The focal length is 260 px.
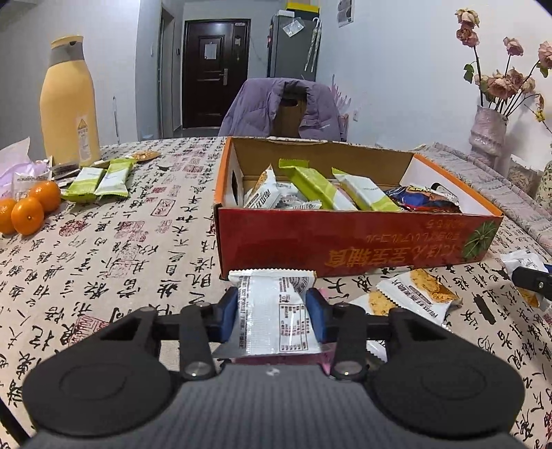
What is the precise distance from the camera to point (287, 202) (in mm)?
261

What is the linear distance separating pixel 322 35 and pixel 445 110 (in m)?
2.146

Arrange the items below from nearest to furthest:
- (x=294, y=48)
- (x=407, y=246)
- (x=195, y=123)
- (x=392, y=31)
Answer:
(x=407, y=246), (x=392, y=31), (x=294, y=48), (x=195, y=123)

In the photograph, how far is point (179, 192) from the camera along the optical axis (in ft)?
1.145

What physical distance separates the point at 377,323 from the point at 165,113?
392.5 centimetres

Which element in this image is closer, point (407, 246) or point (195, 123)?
point (407, 246)

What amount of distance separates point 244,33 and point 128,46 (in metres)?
2.522

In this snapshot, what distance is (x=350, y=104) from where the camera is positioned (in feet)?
6.139

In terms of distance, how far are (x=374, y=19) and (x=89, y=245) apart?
2.049 m

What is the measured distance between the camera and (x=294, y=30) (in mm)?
2289

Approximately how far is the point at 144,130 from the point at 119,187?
2.684m

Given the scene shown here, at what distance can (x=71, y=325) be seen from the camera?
145 mm

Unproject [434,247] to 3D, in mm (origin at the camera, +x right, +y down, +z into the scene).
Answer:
(159, 17, 221)

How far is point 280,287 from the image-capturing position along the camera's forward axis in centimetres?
14.3

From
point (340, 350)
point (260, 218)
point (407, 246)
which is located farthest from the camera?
point (407, 246)

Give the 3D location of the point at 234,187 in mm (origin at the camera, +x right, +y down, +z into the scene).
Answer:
(-45, -48, 283)

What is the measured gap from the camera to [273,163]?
0.384 metres

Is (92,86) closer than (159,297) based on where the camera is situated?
No

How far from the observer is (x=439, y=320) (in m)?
0.155

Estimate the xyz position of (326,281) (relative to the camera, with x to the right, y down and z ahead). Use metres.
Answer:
(0.045, 0.044, 0.219)

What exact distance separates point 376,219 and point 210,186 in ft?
0.840

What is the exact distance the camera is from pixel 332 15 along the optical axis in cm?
190.5

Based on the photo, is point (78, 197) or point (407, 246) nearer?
point (407, 246)
